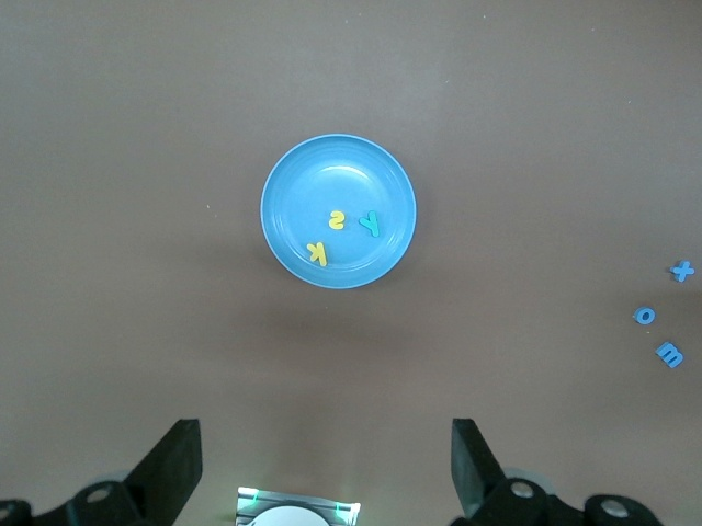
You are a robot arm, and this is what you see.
### Estimate depth: the blue plate at (296, 186). Tell me briefly.
Somewhere near 549 mm.

### I'm wondering how far the blue plate at (296, 186) is from the point at (122, 407). Tell me briefly.
Estimated: 424 mm.

### depth of the point at (682, 269)
Tell me briefly.
Its depth is about 590 mm.

### From this vantage point, how far off is the point at (518, 389)? Tell me briefly.
Maybe 633 mm.

### What's the z-distance of the point at (333, 464) from the camera? Tell me briefly.
657 mm from the camera.

### I want to know how far the point at (188, 102) is from the camera. Tell me briefly.
529 mm.

